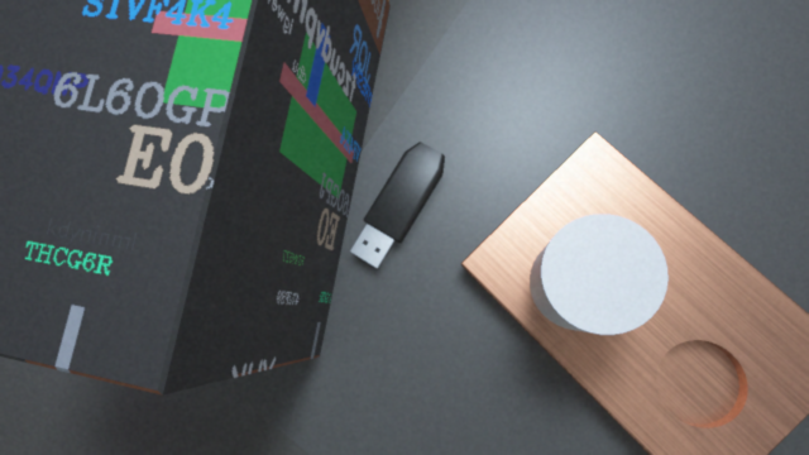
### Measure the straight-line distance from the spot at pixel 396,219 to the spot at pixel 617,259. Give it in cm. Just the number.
8

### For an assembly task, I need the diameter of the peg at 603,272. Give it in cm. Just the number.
3

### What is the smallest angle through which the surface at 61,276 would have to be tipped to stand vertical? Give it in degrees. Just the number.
90

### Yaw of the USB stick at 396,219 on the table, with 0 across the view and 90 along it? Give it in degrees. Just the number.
58

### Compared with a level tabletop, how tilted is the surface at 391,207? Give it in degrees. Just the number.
0

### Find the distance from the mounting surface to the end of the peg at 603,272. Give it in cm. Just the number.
4

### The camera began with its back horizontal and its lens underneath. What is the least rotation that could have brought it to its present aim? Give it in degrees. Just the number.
13

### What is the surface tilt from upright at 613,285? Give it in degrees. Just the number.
90

